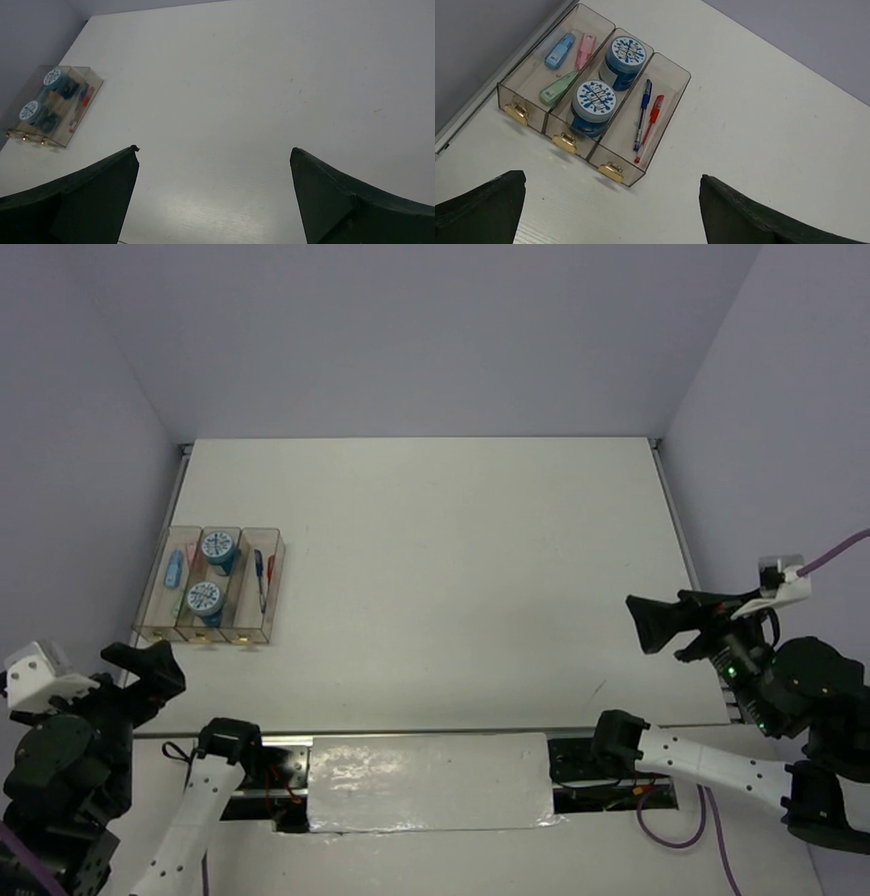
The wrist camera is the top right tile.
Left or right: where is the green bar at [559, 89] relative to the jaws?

Left.

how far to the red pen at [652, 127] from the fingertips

41.9 cm.

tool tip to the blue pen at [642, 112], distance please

42.2 cm.

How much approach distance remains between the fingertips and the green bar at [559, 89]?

31.4 cm.

